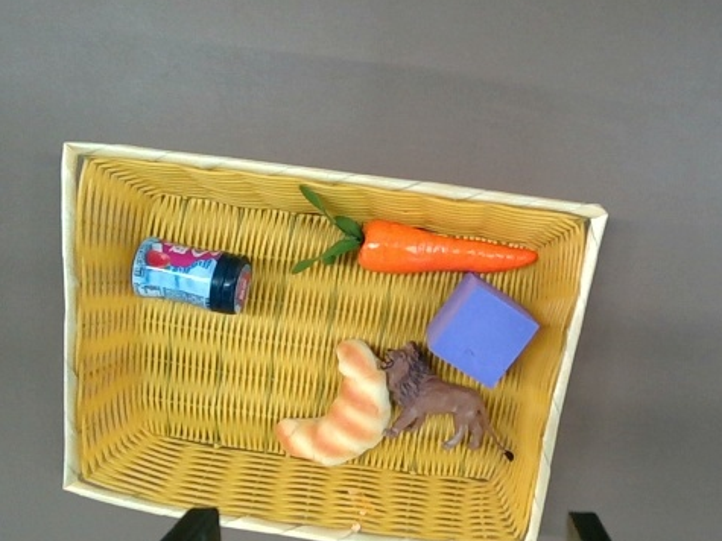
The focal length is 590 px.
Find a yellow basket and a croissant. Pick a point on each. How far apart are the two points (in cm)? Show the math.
Yellow basket: at (180, 388), depth ≈ 51.5 cm
Croissant: at (332, 438), depth ≈ 48.7 cm
Offset in the image plane ≈ 14.4 cm
Depth offset = 51.5 − 48.7 = 2.8 cm
Distance = √(offset in the image plane² + depth offset²) = √(14.4² + 2.8²) = 14.7 cm
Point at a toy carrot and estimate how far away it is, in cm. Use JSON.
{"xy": [389, 246], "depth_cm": 45.4}
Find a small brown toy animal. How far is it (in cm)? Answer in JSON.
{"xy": [423, 395], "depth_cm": 48.4}
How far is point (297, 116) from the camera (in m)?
0.468
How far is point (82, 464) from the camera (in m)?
0.476
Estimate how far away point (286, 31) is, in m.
0.454
